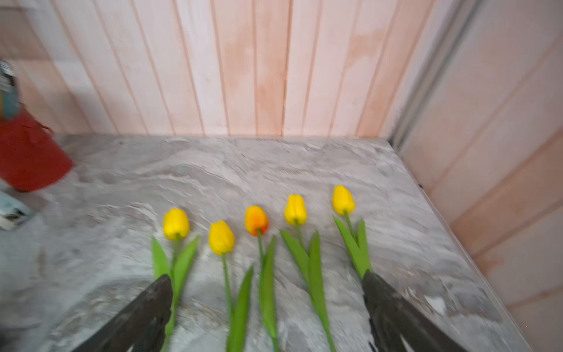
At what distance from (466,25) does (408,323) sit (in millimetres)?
456

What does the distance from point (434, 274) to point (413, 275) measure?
30 mm

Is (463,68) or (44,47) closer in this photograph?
(463,68)

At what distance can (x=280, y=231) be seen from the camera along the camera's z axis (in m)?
0.309

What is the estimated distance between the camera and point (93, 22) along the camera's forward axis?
1.204ft

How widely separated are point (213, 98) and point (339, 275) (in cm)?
40.4

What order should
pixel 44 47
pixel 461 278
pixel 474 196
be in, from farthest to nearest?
pixel 44 47, pixel 474 196, pixel 461 278

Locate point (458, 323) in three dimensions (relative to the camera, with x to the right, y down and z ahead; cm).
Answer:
(22.0, 16.2, 22.8)

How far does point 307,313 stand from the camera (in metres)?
0.235

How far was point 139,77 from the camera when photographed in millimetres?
427

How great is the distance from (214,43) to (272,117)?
18.0 centimetres

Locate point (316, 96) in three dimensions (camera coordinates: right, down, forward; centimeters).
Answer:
(10.2, -15.7, 42.8)

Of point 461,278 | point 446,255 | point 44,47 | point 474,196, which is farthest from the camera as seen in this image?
point 44,47

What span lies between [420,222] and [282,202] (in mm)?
225

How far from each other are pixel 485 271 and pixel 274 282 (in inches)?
13.25

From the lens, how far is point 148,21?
0.363m

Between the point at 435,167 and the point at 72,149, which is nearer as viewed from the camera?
the point at 435,167

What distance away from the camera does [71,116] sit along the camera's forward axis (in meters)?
0.490

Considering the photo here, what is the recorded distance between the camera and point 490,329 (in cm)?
22.5

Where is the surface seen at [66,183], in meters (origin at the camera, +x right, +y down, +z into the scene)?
(-0.389, 0.018, 0.375)

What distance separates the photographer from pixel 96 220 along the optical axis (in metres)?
0.321

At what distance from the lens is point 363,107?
437mm
